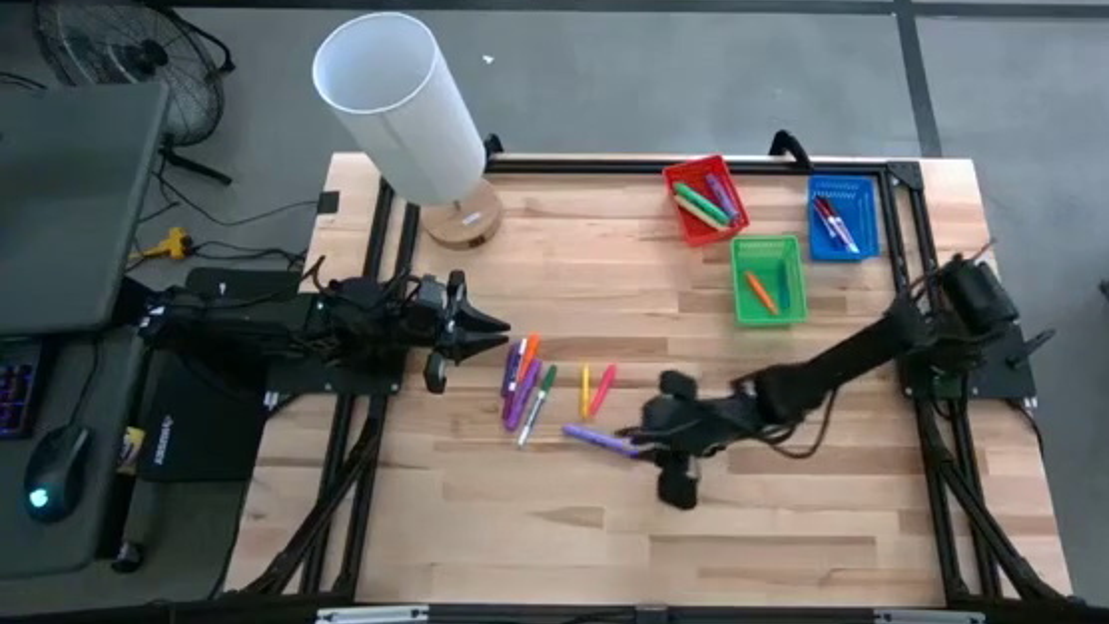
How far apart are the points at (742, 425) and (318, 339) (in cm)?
55.9
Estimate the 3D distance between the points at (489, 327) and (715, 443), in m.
0.364
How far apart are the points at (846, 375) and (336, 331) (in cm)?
63.8
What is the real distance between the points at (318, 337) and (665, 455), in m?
0.485
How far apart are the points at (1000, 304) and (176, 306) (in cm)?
100.8
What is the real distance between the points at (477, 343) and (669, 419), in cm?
28.3
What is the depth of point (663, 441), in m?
0.792
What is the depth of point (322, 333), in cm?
84.2
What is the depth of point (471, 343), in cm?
87.8
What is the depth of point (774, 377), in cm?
77.1
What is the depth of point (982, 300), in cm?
66.7
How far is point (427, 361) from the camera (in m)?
0.819
